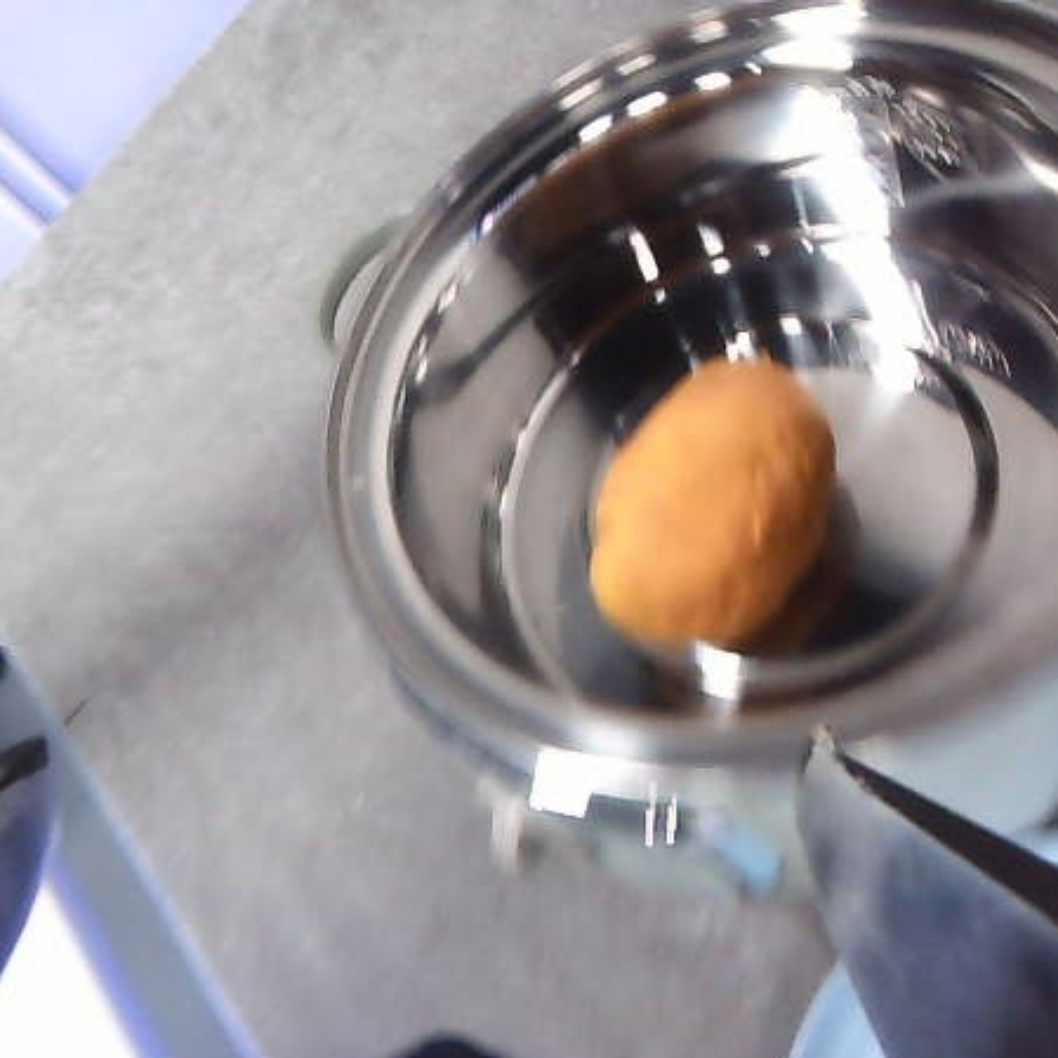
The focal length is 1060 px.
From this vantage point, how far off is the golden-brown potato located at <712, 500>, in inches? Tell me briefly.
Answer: The camera is separated from the golden-brown potato located at <712, 500> by 11.7 inches.
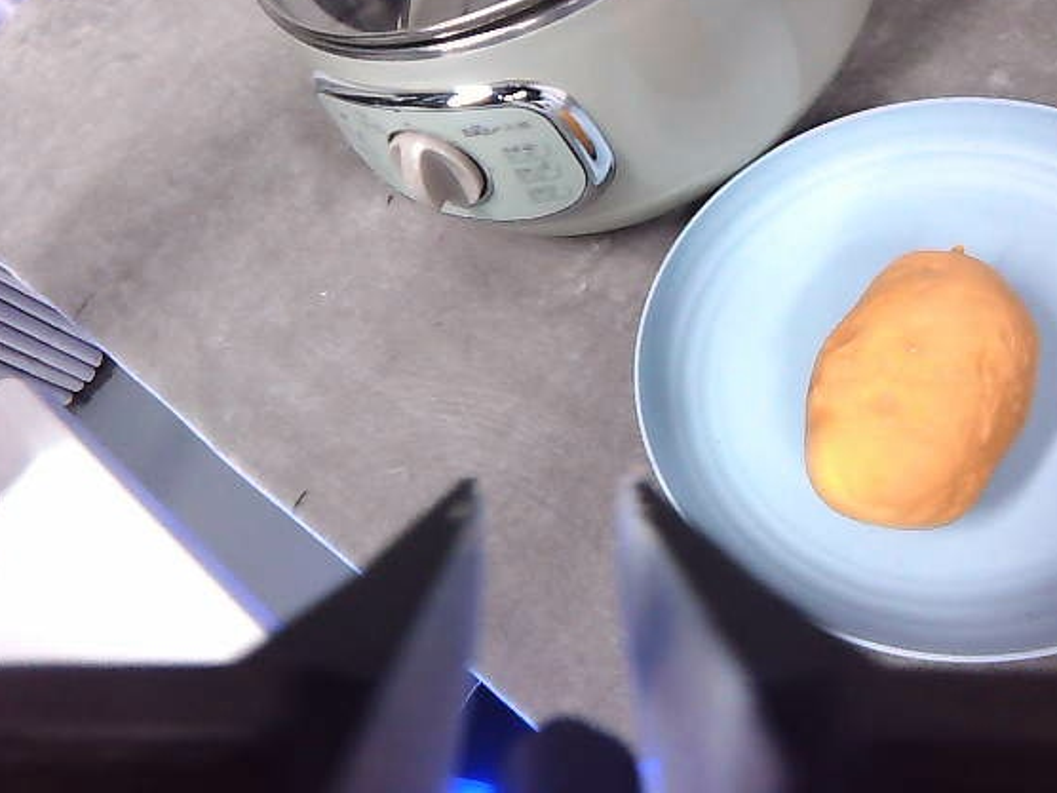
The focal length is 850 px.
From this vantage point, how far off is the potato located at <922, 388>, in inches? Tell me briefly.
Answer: The camera is separated from the potato located at <922, 388> by 9.8 inches.
